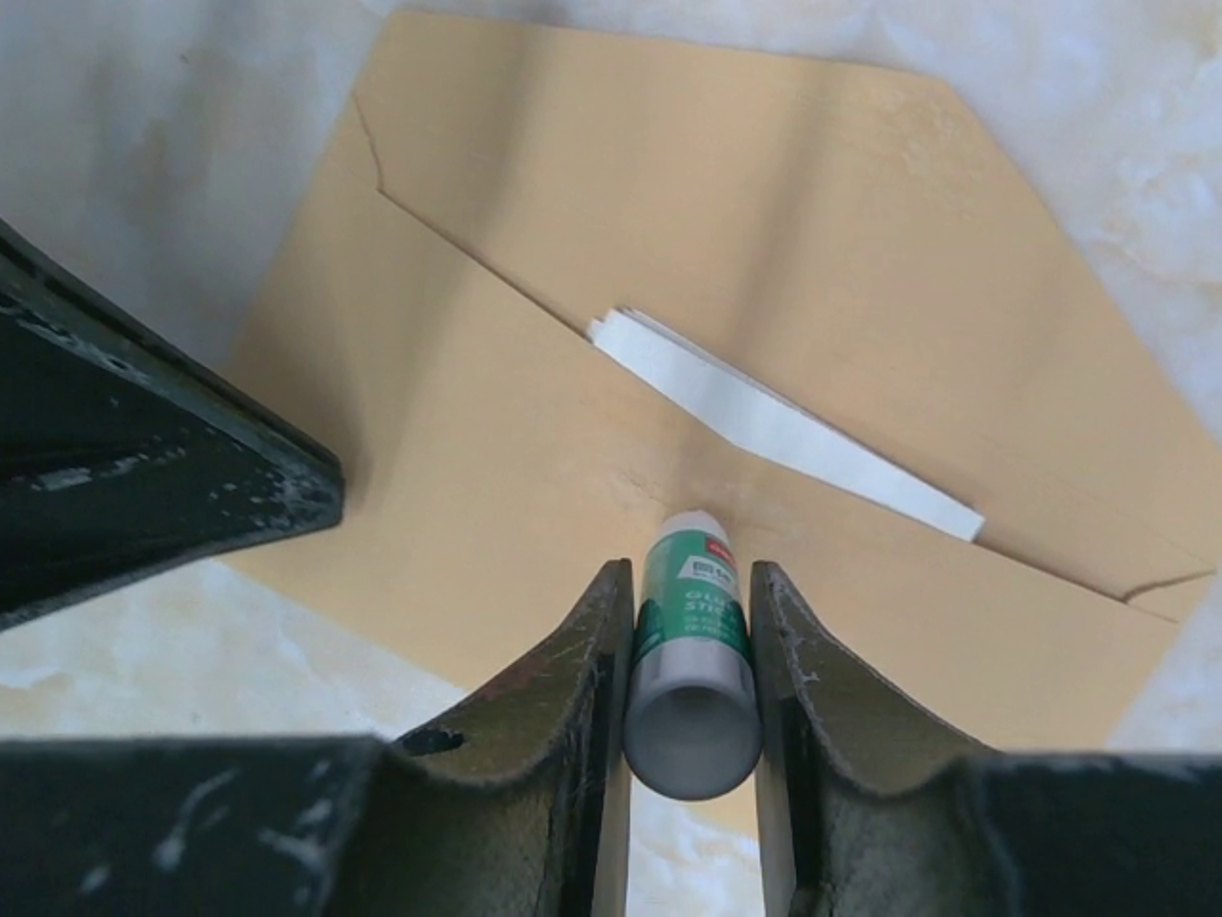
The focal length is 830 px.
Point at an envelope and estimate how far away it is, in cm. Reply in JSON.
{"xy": [571, 172], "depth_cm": 17.9}
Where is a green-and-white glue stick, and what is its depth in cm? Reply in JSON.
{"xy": [690, 734], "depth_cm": 11.2}
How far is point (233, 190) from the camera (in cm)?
18.0
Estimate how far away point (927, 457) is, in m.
0.187
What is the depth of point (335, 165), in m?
0.179
